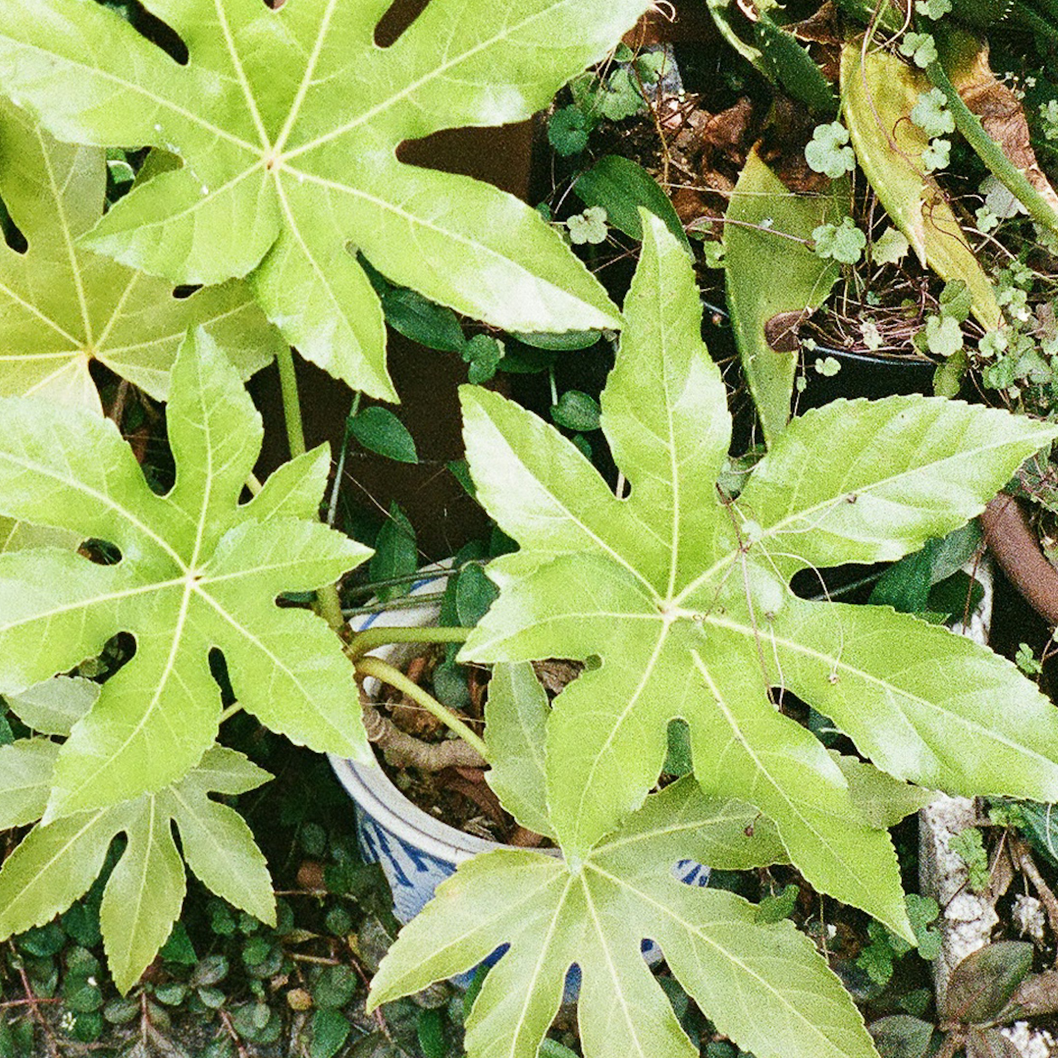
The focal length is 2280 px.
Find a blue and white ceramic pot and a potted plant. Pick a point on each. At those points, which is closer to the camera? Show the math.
Blue and white ceramic pot: pixel (405, 820), depth ≈ 103.7 cm
Potted plant: pixel (580, 543), depth ≈ 89.9 cm
Compare the depths: 89.9 < 103.7
Closer to the camera: potted plant
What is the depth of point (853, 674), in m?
0.884
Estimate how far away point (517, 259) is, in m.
0.911
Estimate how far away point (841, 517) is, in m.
0.901
